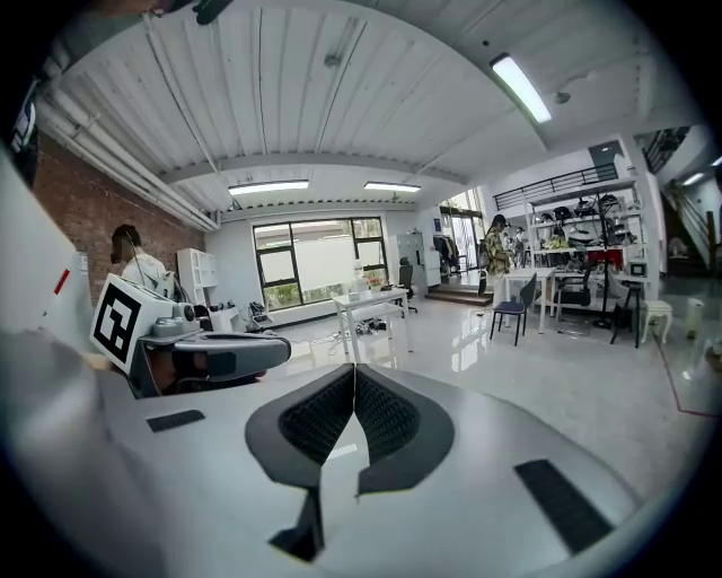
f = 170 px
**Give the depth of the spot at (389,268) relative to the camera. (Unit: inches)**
197.1 in.

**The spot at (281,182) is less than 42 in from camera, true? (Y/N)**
N.

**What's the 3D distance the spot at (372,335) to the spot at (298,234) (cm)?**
315.5 cm.

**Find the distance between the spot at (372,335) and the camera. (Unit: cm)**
272.6 cm.

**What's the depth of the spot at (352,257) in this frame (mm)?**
4739 mm.

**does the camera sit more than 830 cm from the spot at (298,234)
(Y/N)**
N.

